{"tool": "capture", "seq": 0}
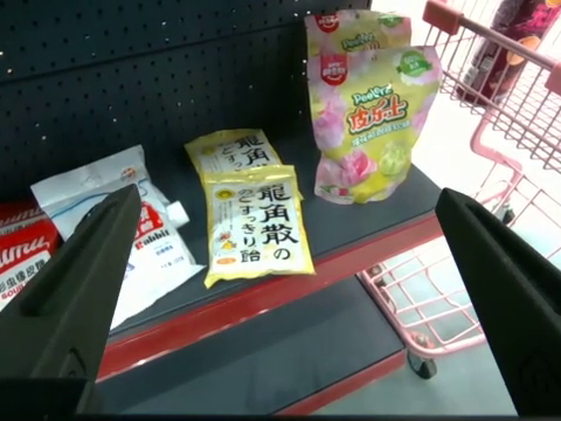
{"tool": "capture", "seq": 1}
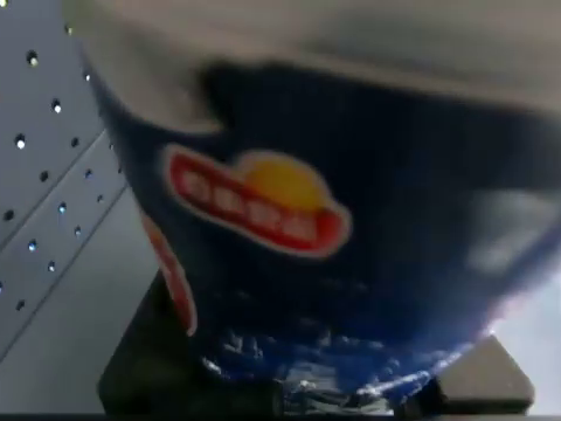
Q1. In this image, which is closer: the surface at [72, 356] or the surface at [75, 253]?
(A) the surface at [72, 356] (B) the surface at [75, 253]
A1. A

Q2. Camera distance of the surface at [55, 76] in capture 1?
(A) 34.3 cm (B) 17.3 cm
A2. B

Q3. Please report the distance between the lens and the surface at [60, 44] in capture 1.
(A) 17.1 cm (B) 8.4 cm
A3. A

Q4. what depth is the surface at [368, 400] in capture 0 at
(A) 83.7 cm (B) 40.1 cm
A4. A

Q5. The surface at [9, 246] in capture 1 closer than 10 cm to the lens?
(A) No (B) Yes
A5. A

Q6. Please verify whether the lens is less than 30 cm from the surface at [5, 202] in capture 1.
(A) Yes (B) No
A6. A

